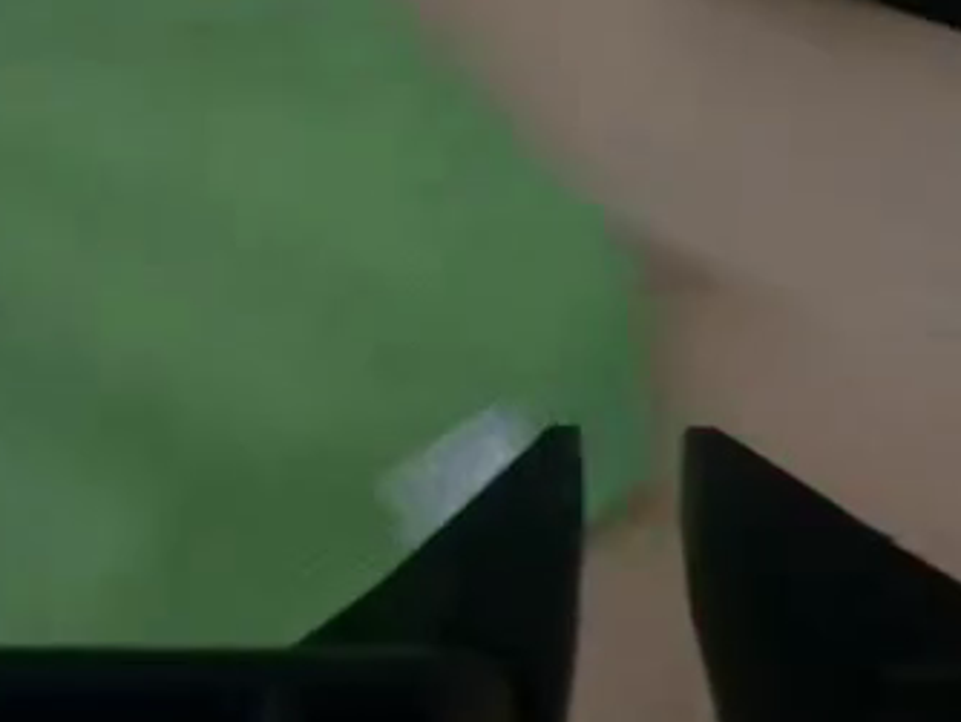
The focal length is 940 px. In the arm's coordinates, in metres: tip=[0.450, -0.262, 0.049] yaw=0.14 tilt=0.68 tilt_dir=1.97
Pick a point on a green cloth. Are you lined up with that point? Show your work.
Green cloth: pixel (113, 248)
Where the gripper would land if it went straight down: (686, 514)
Error right in the image: about -0.105 m
Error up in the image: about 0.051 m
Image right, in the arm's axes = (cos(yaw), sin(yaw)) = (cos(0.14), sin(0.14)) = (0.990, 0.140)
Image up, in the arm's axes = (-sin(yaw), cos(yaw)) = (-0.140, 0.990)
Move = error right * image right + error up * image up = -0.105 * (0.990, 0.140) + 0.051 * (-0.140, 0.990) = (-0.111, 0.036) m
Goal = tip + move = (0.450, -0.262) + (-0.111, 0.036) = (0.339, -0.226) m
Length of the move = sqrt((-0.111)^2 + 0.036^2) = 0.117 m
Lined up (within 0.02 m)? 0.117 >= 0.02, so no
